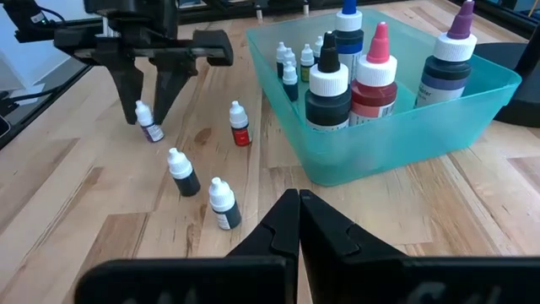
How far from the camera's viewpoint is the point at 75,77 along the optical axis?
47.2 cm

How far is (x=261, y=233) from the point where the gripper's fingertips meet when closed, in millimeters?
43

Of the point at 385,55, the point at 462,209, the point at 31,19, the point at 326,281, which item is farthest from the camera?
the point at 31,19

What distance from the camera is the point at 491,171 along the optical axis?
0.234 m

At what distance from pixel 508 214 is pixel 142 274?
25.6 cm

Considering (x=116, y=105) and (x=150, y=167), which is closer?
(x=150, y=167)

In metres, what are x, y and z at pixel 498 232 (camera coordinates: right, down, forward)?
(0.158, 0.056, 0.193)

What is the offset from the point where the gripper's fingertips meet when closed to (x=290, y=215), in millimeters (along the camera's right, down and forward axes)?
(-6, -1, -30)

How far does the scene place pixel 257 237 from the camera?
67 mm

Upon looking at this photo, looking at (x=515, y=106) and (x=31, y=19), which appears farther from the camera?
(x=31, y=19)

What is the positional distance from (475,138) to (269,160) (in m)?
0.191

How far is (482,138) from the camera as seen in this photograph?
26.6 centimetres

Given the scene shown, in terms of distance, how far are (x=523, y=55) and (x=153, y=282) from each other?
409mm

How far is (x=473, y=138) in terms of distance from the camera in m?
0.250

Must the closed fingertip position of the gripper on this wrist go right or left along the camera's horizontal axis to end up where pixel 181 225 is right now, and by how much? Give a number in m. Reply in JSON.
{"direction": "left", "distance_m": 0.087}

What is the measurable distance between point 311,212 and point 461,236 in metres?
0.171

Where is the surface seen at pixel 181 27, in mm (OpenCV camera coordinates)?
(-214, -289, 629)

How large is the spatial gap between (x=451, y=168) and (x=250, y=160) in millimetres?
184

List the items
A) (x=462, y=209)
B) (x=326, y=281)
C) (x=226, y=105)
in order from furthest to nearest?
(x=226, y=105) → (x=462, y=209) → (x=326, y=281)

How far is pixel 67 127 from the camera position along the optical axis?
0.353 metres

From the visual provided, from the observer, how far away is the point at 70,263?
20.8cm

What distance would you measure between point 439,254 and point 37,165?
39.6cm

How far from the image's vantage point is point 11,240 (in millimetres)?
230

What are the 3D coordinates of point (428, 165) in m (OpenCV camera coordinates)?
(0.138, 0.010, 0.247)

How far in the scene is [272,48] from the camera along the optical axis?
37.6cm

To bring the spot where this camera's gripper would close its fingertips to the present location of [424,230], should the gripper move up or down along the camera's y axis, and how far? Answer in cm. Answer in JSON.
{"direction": "down", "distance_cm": 3.8}
